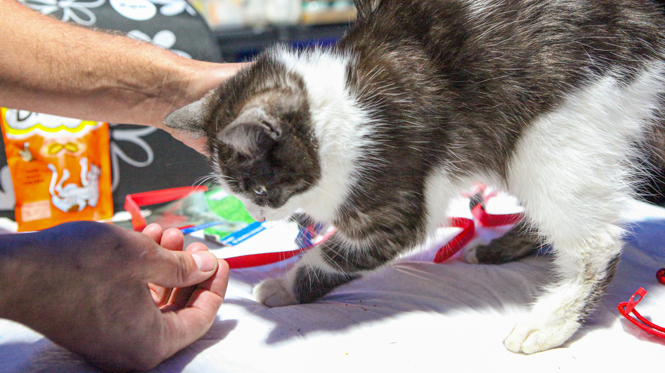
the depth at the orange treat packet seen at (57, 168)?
23.1 in

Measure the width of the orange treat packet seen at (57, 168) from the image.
4.1 in

